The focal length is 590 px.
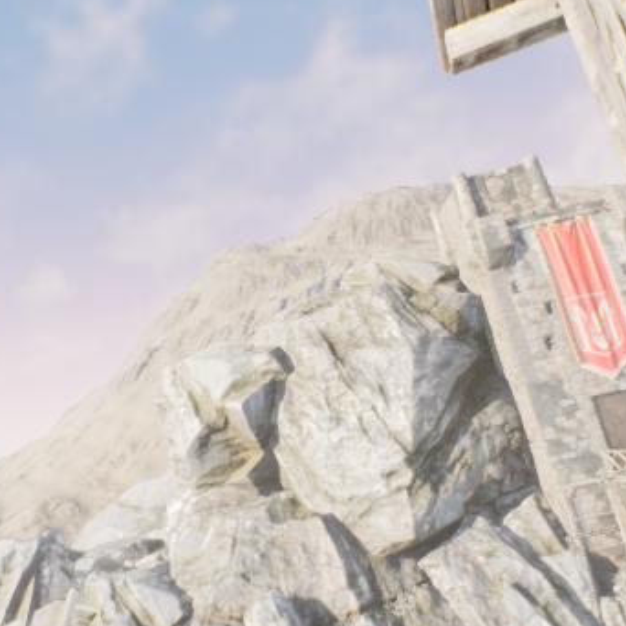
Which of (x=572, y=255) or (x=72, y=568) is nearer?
(x=72, y=568)

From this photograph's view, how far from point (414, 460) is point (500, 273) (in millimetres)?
11369

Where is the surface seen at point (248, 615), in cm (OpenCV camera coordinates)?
(-309, 1411, 2602)

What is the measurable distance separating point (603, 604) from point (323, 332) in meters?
19.2

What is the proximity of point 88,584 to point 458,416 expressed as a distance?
21.6m

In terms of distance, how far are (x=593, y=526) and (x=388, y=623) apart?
11740mm

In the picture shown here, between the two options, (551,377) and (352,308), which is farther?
(352,308)

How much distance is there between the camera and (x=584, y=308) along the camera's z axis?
33.4 meters

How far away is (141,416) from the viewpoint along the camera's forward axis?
225ft

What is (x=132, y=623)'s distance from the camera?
25888mm

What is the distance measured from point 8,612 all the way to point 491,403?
28.2 meters

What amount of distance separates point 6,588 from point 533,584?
26719 mm

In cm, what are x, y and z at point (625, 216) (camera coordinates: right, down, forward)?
(1652, -496, 3457)

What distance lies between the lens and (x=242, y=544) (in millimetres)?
29951

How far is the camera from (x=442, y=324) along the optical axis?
3500 centimetres

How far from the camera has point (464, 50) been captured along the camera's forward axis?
4996mm

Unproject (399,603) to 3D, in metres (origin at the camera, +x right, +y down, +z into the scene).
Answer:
(4.00, 13.96, 27.79)

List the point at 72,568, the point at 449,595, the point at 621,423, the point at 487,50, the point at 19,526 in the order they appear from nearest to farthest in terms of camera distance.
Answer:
the point at 487,50
the point at 449,595
the point at 72,568
the point at 621,423
the point at 19,526

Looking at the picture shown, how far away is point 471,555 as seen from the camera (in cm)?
2926

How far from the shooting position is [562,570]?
2889 cm

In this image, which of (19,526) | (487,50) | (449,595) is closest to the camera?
(487,50)

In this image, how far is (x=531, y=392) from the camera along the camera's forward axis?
3229cm

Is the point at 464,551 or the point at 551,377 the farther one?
the point at 551,377
